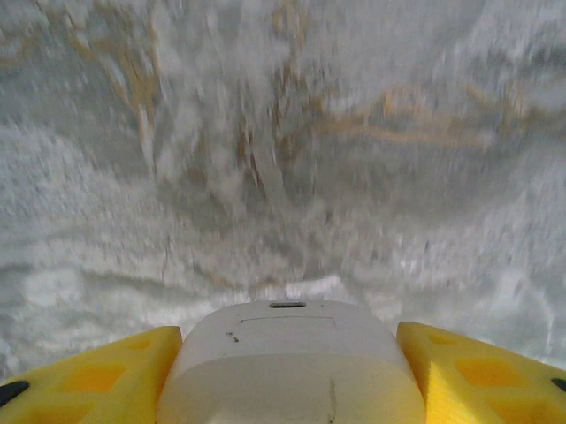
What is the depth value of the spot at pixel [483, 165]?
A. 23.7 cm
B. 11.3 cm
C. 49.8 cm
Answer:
B.
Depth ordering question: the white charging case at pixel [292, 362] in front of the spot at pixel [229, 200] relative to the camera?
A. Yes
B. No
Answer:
A.
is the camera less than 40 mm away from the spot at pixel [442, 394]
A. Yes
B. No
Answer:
B.
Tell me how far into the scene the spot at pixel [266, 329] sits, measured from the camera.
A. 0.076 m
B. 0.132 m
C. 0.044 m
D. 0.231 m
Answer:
A.
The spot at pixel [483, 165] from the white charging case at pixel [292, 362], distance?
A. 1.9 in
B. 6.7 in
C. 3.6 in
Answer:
C.
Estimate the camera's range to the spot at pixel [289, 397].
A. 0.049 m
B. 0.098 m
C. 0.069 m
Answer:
C.
